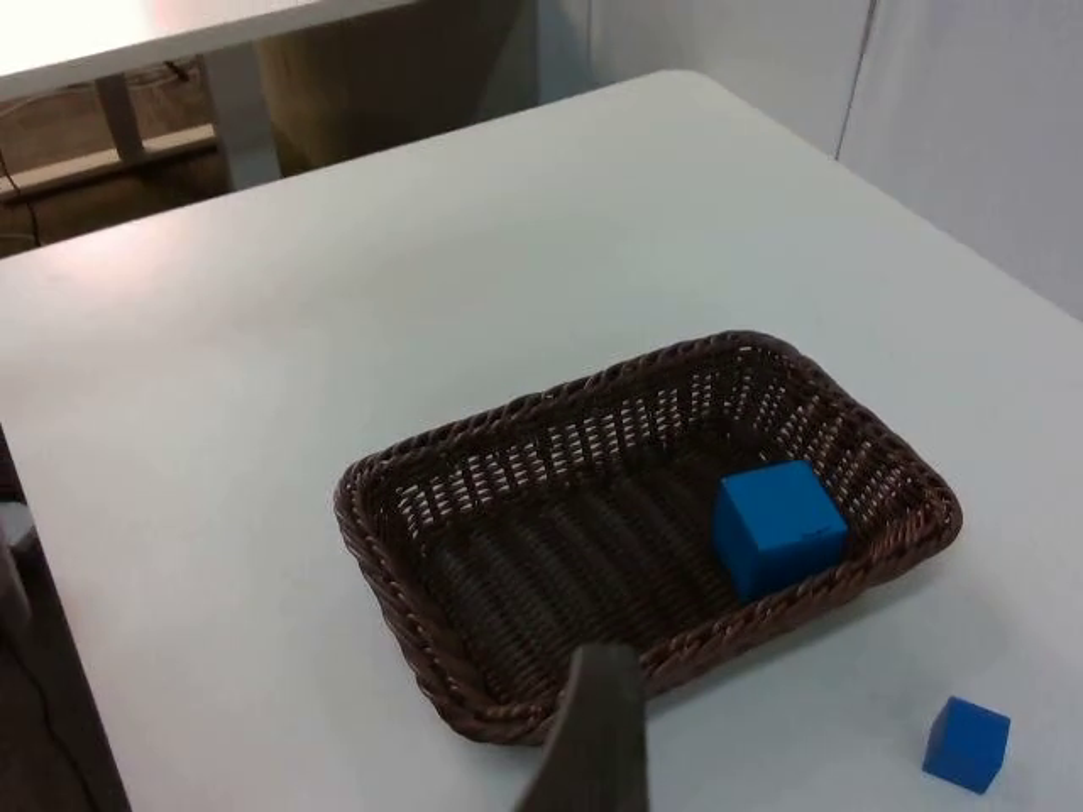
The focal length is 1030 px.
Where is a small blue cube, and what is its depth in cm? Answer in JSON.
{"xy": [967, 745], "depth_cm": 48.6}
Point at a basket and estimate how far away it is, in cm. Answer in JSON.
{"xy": [388, 560], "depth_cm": 50.5}
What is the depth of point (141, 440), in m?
0.654
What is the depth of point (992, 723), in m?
0.492
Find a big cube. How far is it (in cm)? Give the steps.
Position in the image: (777, 525)
Endpoints: (714, 552), (832, 499)
Apparent size = sqrt((832 - 714)^2 + (552 - 499)^2) = 129 px
Real size: about 7.1 cm
Distance = focal length * real size / apparent size = 1030 * 7.1 / 129 = 56.7 cm
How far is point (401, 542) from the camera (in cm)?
57.6
